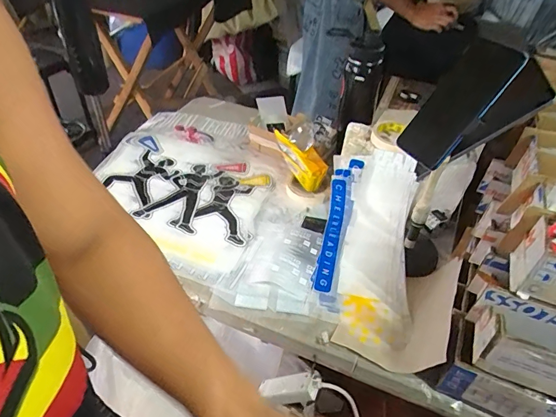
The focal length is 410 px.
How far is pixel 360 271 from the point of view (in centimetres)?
70.8

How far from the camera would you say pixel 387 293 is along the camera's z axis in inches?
26.45

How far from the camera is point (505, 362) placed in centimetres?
47.0

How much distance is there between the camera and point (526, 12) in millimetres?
1681

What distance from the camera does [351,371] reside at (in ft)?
1.955

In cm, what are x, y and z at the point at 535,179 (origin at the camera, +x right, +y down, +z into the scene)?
(33.0, -3.8, 52.9)

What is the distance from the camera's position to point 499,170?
0.711 m

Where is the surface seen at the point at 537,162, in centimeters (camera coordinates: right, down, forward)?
(35.9, -6.3, 57.1)

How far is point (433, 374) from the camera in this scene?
0.548 m

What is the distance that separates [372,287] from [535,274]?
269mm

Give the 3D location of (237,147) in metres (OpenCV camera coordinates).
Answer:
(-0.100, -0.151, 1.021)

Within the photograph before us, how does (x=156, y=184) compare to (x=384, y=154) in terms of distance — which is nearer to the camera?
(x=384, y=154)

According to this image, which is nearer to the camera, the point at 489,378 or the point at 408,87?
the point at 489,378

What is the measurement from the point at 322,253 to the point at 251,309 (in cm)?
17.5

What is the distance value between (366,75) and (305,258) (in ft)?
1.355

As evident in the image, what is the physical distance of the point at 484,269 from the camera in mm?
543

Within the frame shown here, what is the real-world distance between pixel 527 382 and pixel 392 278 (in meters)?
0.251

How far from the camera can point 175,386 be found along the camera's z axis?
331mm

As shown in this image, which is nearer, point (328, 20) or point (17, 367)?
point (17, 367)

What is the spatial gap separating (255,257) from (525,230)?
41.2 centimetres

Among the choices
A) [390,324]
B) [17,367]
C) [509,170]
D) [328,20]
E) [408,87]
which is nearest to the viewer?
[17,367]

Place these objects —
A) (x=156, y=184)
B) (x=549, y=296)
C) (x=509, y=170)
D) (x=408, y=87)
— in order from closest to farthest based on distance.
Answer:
(x=549, y=296), (x=509, y=170), (x=156, y=184), (x=408, y=87)

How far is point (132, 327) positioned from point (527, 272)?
0.421 m
